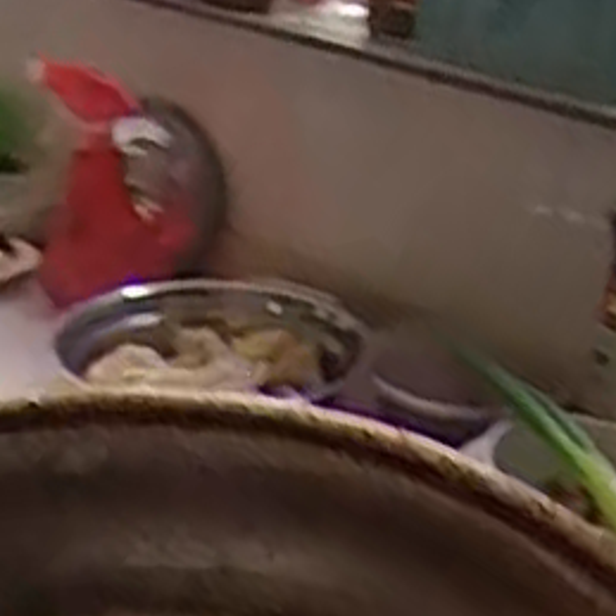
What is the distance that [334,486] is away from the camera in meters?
0.402

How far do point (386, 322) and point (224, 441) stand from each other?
1.915 feet

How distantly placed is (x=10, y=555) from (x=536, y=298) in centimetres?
89.8

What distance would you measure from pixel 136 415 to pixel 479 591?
10.9 cm

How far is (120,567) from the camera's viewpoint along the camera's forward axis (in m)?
0.409

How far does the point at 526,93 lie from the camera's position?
2.849 ft

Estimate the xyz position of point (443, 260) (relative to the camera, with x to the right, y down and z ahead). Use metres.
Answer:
(0.129, -0.045, 1.347)

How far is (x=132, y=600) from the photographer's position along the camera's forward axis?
40.8 cm

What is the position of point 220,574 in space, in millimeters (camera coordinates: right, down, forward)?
(-26, 78, 410)

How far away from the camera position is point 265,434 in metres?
0.401

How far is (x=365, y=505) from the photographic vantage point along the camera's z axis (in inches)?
15.79

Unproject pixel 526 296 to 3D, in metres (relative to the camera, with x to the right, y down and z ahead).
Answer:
(0.197, -0.011, 1.264)

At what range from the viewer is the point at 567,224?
3.772 feet

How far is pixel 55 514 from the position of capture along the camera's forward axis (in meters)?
0.403

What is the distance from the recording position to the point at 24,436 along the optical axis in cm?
39.4
